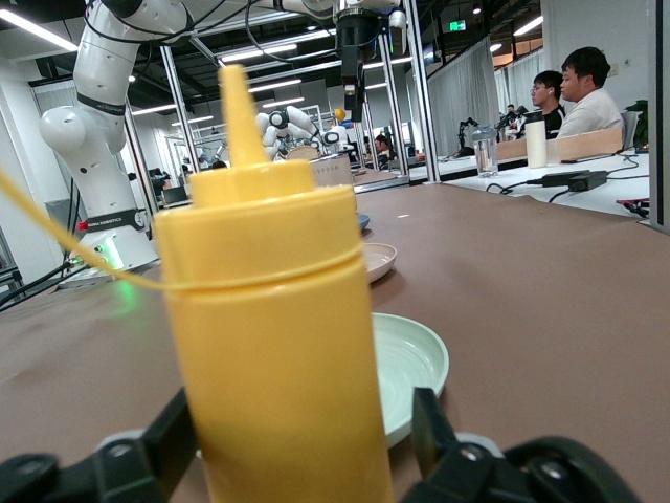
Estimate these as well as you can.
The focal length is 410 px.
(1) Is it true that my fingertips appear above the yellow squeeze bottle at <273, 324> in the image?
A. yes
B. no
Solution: B
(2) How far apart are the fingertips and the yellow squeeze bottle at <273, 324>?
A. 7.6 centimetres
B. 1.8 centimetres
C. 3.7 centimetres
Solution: A
